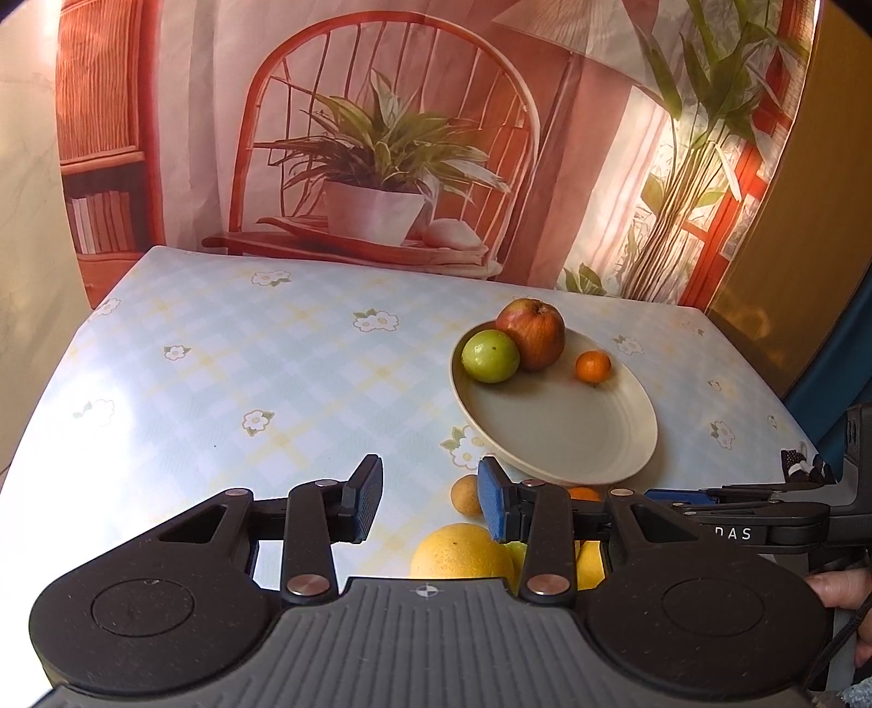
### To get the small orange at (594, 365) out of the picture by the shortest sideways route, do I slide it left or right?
Right

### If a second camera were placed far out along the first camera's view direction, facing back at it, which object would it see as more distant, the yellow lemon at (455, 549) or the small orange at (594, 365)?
The yellow lemon

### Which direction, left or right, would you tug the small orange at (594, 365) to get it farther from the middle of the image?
Right

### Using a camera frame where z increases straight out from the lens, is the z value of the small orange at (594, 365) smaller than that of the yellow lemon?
No

